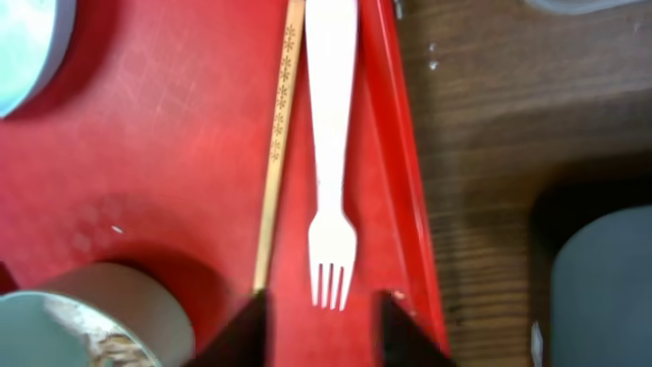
gripper needs to close in on the white fork at (x=331, y=14) — up or down in the frame? Return JSON.
=> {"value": "up"}
Estimate from the photo: is the bowl at (x=37, y=20) within 7.8 centimeters of the gripper's fingertips in a straight line? Return JSON.
=> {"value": false}
On the image's horizontal axis, does the chopstick at (x=292, y=34) fall left or right of the bowl at (x=37, y=20)? Return JSON.
=> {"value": "right"}
In which vertical direction, as seen in the image, should the gripper move to get farther from the chopstick at (x=292, y=34)? Return JSON.
=> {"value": "down"}
The bowl at (x=37, y=20): which way does the white fork at (x=331, y=14) have to move to get there, right or left? Return JSON.
=> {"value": "left"}
